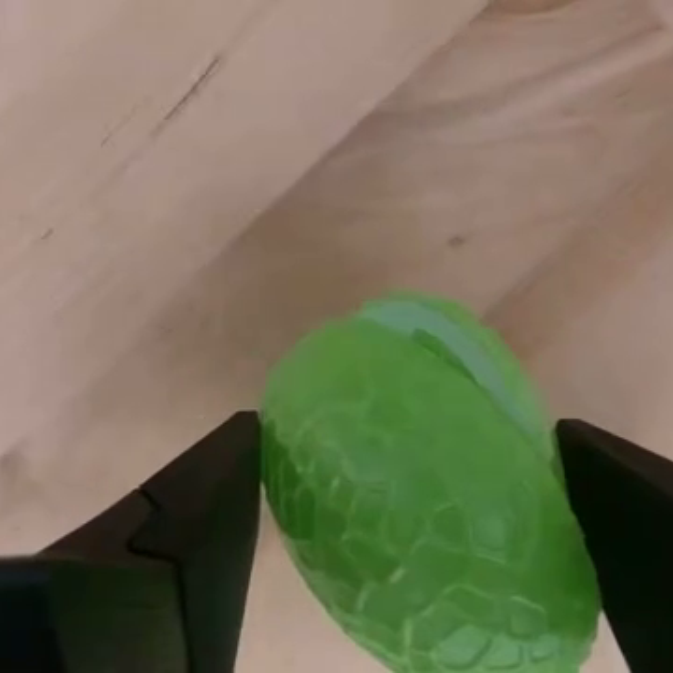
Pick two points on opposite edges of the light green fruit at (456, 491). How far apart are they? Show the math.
True size ≈ 4.3 cm
Endpoints: (288, 543), (556, 461)
Size in the image = √((556 − 288)² + (543 − 461)²) = 280 px
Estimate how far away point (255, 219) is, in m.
0.122
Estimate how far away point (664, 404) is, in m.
0.134
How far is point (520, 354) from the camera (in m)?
0.130
